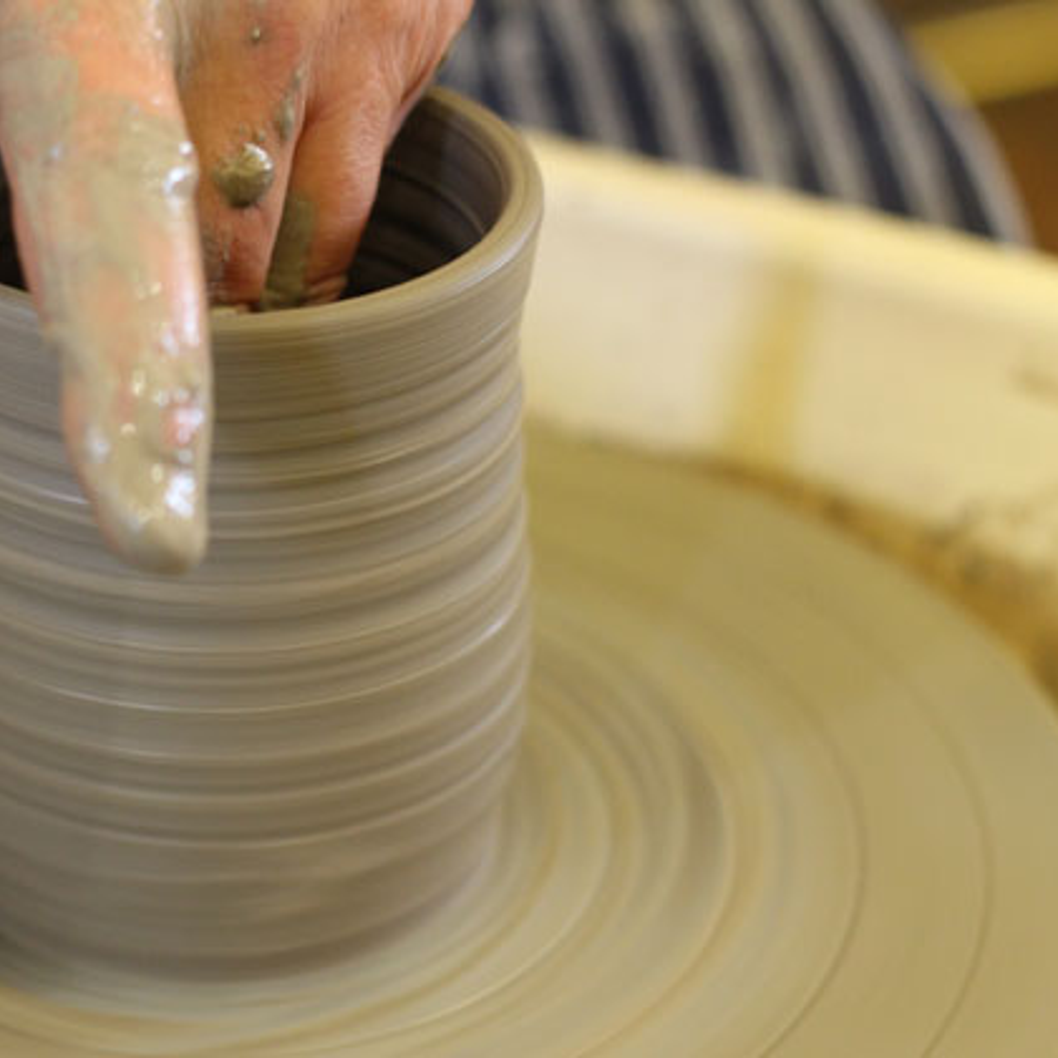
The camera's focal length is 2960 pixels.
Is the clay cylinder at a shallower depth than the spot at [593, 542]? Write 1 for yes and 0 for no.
1
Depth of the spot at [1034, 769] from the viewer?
about 0.506 m
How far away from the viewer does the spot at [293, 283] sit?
about 0.451 m
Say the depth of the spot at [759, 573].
about 0.563 m
